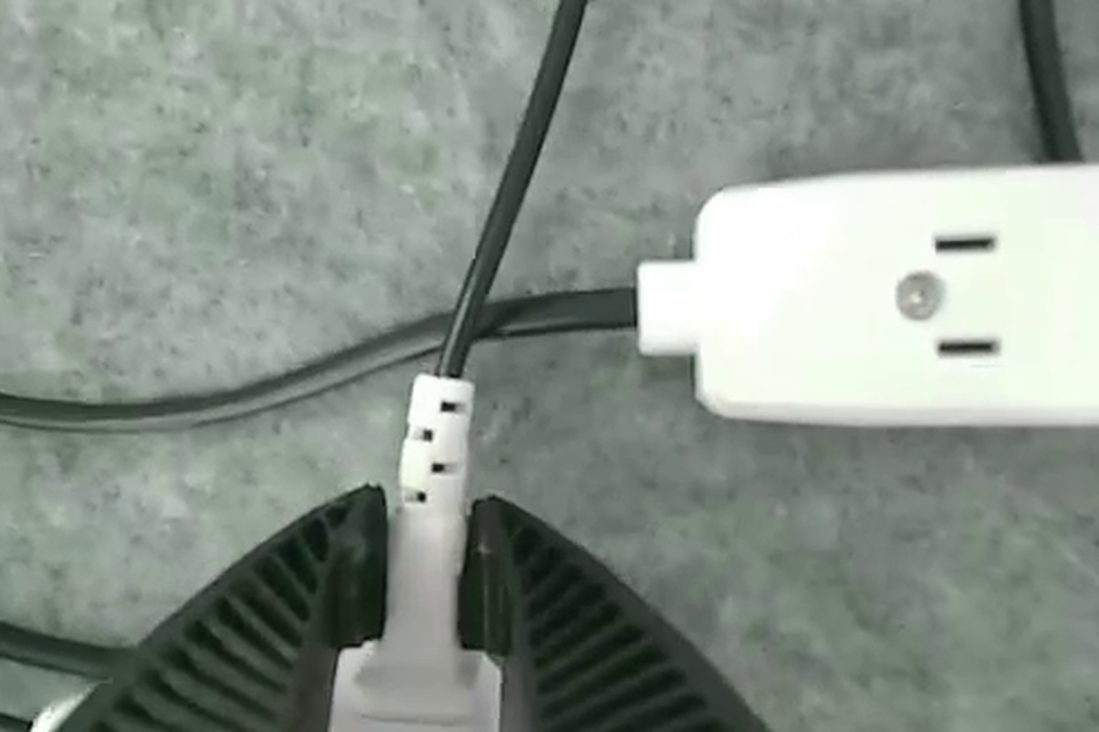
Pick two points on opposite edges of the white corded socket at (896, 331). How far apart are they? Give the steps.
Physical size: about 2.9 cm
Endpoints: (896, 173), (896, 423)
Apparent size = 423 - 173 = 250 px
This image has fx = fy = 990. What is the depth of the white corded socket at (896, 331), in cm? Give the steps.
Distance = focal length * physical size / apparent size = 990 * 2.9 / 250 = 11.5 cm
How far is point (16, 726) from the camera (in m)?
0.140
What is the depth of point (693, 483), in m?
0.138
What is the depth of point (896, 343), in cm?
11.6
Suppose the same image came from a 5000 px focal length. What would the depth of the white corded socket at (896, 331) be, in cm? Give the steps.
Distance = focal length * physical size / apparent size = 5000 * 2.9 / 250 = 58.0 cm
